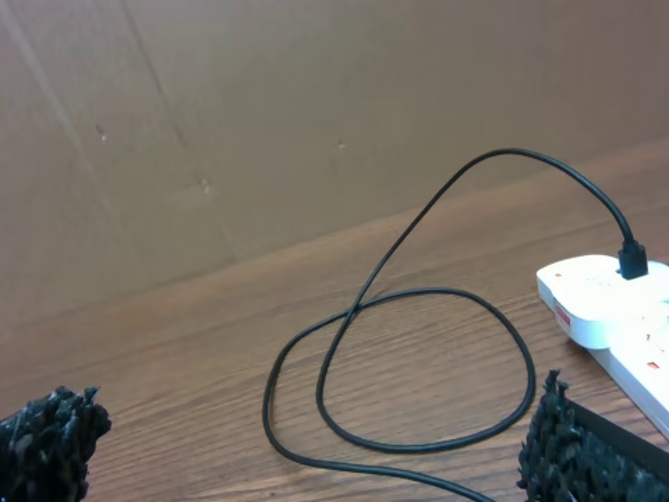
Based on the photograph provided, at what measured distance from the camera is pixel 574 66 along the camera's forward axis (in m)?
0.55

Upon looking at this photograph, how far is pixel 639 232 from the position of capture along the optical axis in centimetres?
42.1

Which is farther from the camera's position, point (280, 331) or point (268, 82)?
point (268, 82)

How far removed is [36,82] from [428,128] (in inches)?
19.43

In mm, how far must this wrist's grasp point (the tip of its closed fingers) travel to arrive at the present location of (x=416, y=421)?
243

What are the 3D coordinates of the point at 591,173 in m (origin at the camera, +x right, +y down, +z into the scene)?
(0.302, -0.091, 0.542)

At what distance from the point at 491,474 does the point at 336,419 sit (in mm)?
114

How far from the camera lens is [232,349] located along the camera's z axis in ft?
1.51

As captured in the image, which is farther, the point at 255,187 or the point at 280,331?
the point at 255,187

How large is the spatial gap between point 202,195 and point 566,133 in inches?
18.83

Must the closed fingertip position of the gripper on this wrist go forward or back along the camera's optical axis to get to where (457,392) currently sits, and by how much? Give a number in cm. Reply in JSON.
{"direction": "forward", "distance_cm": 23.1}

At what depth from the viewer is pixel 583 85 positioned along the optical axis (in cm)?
55.5

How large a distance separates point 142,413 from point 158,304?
0.707 feet

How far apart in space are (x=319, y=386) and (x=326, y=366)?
0.02m

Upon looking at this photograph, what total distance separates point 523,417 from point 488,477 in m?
0.05

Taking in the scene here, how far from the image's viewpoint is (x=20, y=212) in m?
0.61

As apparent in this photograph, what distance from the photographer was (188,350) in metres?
0.48

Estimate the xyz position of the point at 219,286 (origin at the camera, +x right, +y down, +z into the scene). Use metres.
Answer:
(-0.152, 0.047, 0.592)

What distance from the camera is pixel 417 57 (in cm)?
54.1

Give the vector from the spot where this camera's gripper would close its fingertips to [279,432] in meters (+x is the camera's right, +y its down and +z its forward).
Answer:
(-0.038, 0.104, 0.248)

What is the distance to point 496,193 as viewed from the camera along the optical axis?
57.8 centimetres

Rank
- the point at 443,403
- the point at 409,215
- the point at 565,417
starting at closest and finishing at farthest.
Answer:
the point at 565,417, the point at 443,403, the point at 409,215

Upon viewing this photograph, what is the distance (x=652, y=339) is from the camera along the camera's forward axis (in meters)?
0.28

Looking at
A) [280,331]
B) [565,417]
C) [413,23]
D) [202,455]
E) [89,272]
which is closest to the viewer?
[565,417]

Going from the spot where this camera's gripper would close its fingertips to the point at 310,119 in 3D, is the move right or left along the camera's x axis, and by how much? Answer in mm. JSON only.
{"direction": "left", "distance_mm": 27}

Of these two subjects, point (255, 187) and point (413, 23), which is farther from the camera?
point (255, 187)

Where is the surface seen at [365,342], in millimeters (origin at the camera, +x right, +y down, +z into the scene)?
(27, 81, 404)
